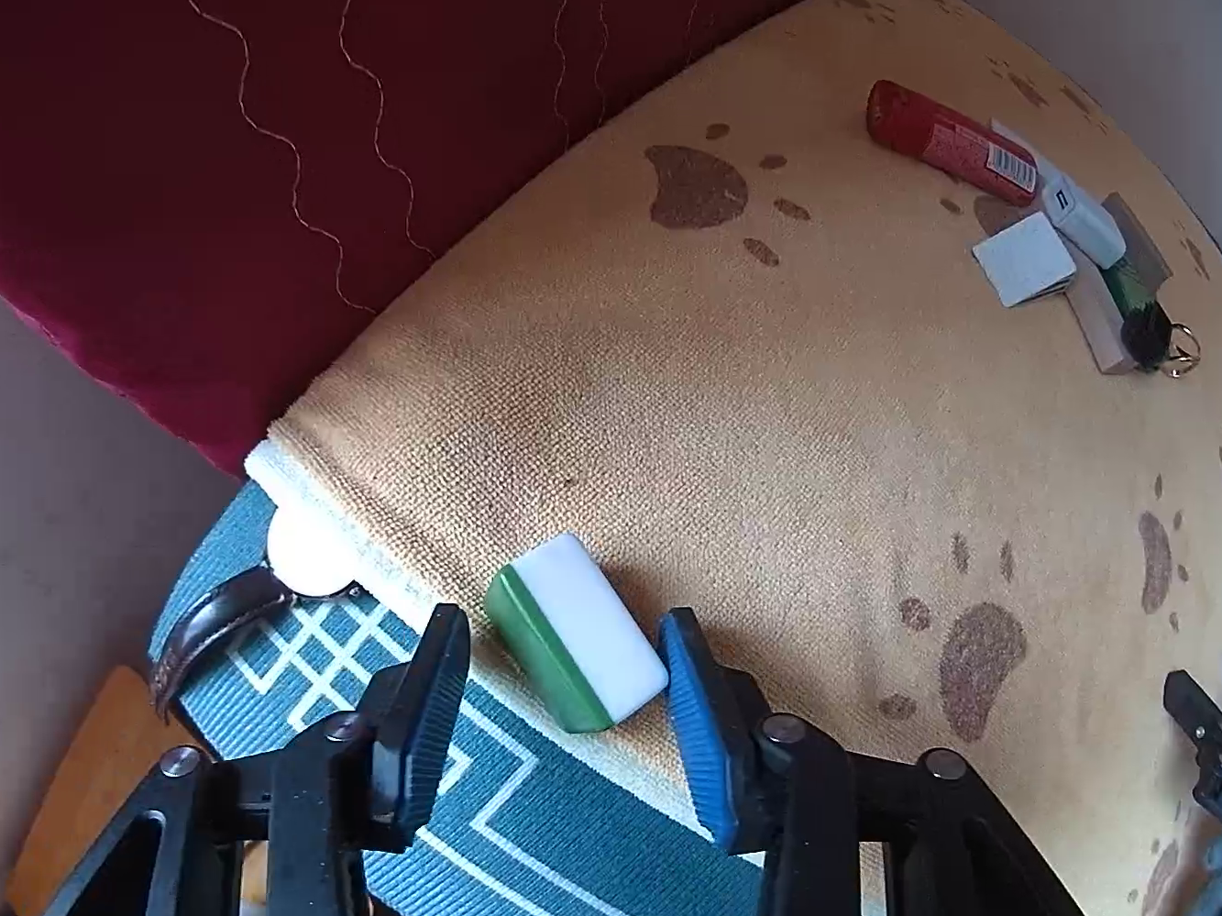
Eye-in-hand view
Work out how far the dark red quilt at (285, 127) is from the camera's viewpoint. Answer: 10.1 cm
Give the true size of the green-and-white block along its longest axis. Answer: 4.1 cm
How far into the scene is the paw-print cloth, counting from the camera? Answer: 15.3 cm
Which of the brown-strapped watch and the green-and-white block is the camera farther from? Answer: the brown-strapped watch
